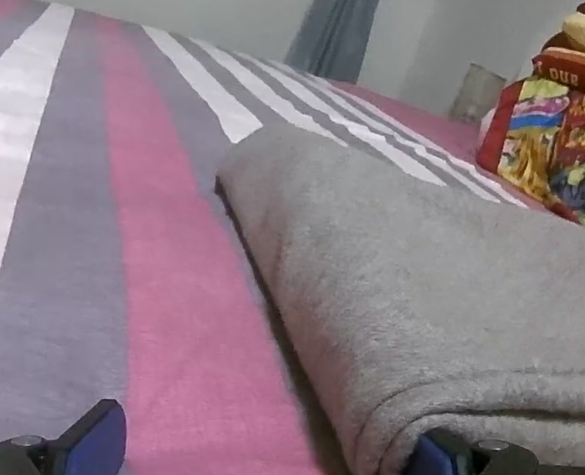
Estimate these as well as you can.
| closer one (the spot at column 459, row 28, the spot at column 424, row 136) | The spot at column 424, row 136 |
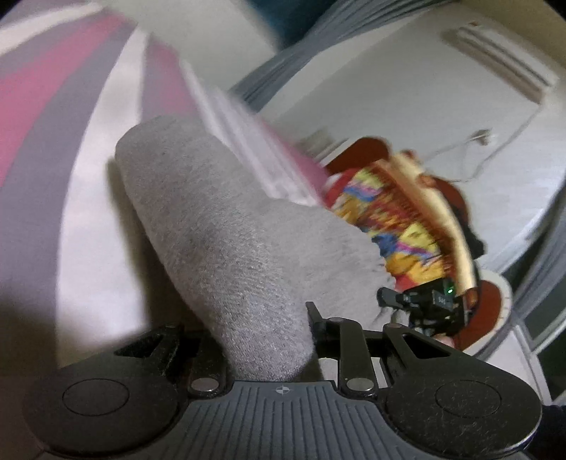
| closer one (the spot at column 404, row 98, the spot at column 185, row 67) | The spot at column 185, row 67 |
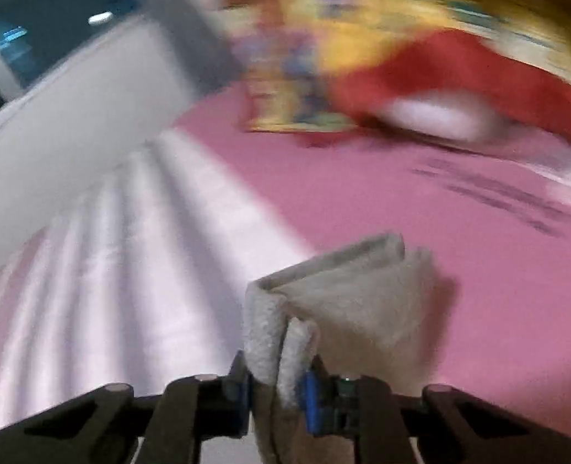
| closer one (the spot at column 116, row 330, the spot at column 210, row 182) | The spot at column 116, row 330 |
